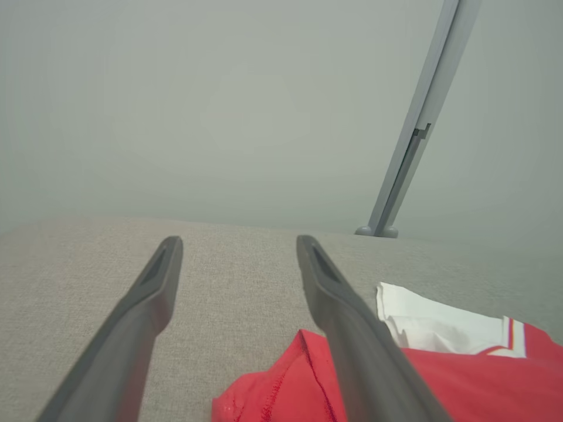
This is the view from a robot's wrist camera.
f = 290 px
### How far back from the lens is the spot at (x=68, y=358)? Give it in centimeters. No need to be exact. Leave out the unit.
19

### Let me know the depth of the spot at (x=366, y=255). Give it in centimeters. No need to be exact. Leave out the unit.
39

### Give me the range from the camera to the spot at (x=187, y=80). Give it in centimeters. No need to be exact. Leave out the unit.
55

